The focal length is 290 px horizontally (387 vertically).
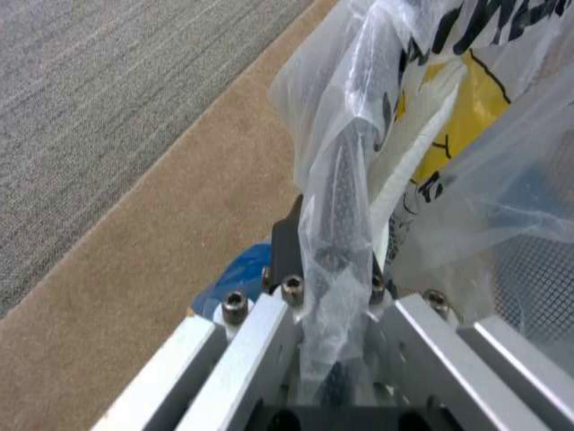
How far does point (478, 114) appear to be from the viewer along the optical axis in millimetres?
152

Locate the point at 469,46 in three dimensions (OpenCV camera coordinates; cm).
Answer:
(7.7, -5.4, 12.2)

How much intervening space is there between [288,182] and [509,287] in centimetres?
38.0

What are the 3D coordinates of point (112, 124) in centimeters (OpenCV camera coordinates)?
(-31.3, -12.7, 52.0)

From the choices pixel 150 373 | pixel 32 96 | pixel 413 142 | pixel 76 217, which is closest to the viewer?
pixel 150 373

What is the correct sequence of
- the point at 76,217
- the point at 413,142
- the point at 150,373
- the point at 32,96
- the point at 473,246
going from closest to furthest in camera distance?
the point at 150,373, the point at 413,142, the point at 473,246, the point at 76,217, the point at 32,96

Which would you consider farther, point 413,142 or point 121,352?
point 121,352

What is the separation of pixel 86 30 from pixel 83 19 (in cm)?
2.8

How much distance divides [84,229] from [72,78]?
0.250 meters

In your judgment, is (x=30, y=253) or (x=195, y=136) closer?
(x=30, y=253)

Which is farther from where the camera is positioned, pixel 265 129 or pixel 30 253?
pixel 265 129

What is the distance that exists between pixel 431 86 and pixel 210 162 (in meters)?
0.444

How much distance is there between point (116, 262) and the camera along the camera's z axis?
42.8cm

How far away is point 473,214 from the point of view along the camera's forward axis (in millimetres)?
203

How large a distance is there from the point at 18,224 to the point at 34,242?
0.035 metres

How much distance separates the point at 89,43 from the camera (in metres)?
0.580

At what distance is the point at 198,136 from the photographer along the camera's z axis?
0.543 meters

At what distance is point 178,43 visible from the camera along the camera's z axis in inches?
24.75

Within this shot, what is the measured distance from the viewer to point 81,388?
14.30 inches

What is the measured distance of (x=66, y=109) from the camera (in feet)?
1.683

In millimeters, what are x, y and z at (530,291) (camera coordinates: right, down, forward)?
(166, 38, 197)

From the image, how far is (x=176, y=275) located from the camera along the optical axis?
438 mm

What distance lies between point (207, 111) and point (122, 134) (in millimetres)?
154
